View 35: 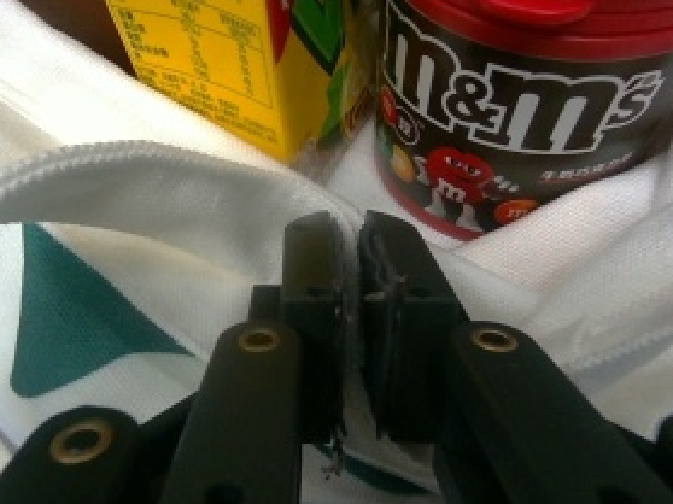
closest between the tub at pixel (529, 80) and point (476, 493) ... Point (476, 493)
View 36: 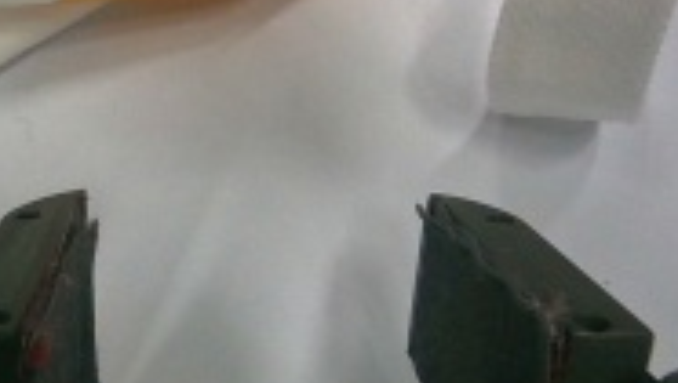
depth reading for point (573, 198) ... 6.1 inches
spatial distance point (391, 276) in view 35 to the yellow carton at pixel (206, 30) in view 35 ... 2.4 inches
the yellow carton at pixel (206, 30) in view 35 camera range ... 3.9 inches
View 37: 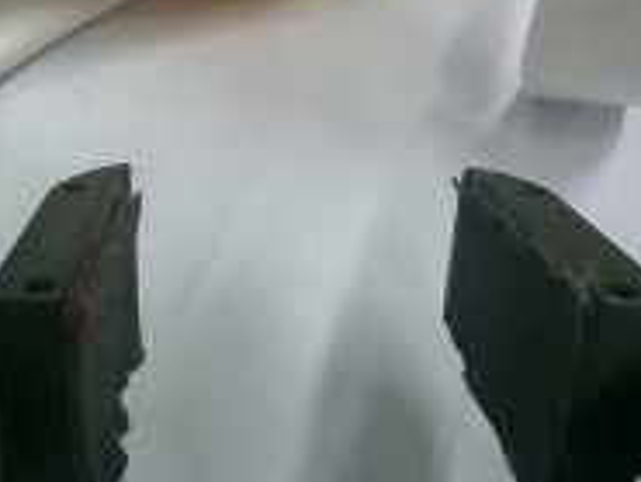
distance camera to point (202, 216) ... 5.3 inches
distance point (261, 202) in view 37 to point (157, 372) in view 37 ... 1.5 inches
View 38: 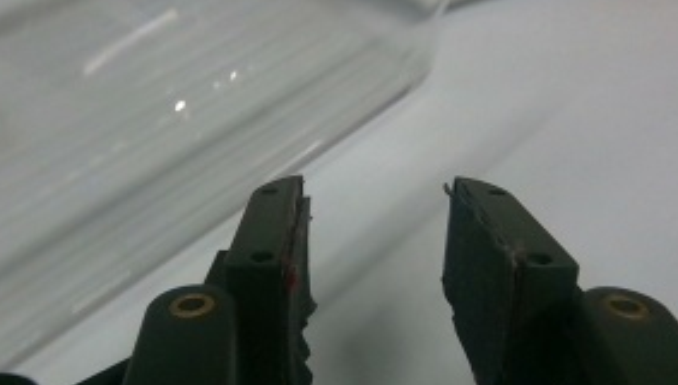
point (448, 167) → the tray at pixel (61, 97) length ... 5.3 inches
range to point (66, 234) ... 5.8 inches
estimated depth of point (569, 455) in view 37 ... 3.0 inches
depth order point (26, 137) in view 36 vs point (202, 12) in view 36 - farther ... Point (202, 12) in view 36
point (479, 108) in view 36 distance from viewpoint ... 6.5 inches
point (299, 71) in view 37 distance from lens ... 6.2 inches
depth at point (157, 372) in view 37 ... 4.7 inches
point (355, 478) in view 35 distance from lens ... 3.4 inches
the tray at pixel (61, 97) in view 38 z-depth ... 7.2 inches
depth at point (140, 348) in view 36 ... 4.8 inches
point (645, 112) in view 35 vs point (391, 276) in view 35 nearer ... Point (391, 276) in view 35
